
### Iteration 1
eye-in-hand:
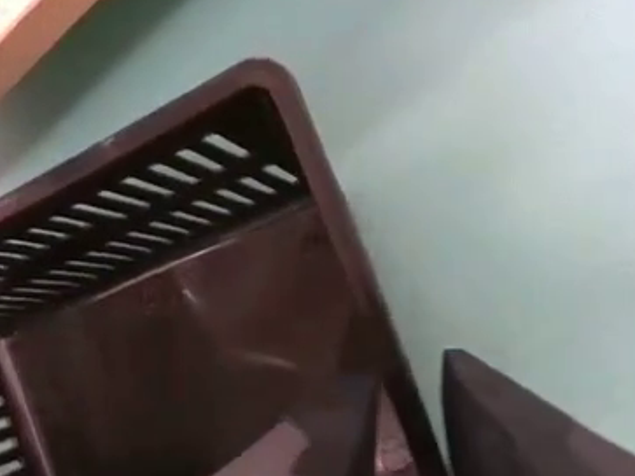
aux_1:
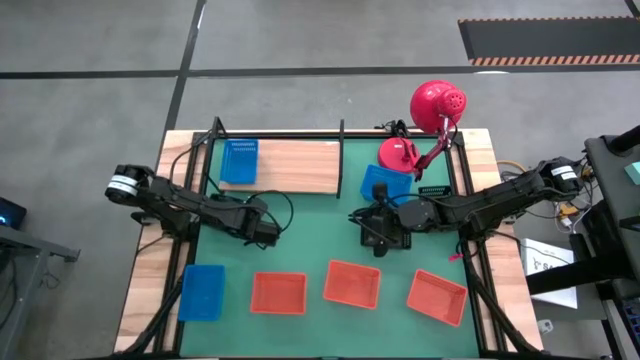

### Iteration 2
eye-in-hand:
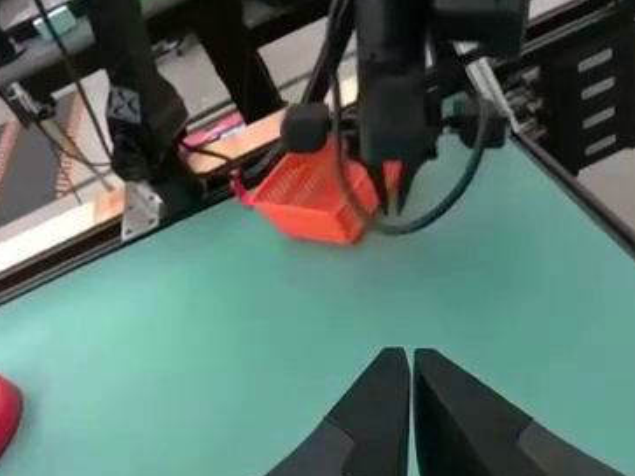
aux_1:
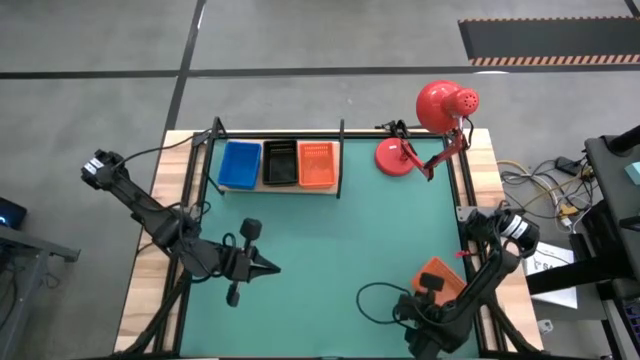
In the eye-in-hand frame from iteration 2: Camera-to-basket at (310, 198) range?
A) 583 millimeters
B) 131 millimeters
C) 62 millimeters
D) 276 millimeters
A
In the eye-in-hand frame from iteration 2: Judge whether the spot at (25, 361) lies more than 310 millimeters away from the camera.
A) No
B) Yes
B
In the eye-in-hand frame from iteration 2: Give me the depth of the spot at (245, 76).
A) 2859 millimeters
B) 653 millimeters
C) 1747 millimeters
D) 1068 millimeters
D
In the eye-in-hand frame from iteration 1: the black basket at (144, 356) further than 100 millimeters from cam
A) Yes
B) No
A
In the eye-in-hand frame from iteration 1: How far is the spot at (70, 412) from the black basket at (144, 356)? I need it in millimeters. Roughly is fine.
31 millimeters
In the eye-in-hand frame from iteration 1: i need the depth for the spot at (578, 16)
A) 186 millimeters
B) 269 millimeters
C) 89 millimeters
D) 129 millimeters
D
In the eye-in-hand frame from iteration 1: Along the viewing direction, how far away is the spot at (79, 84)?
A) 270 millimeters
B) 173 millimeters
B
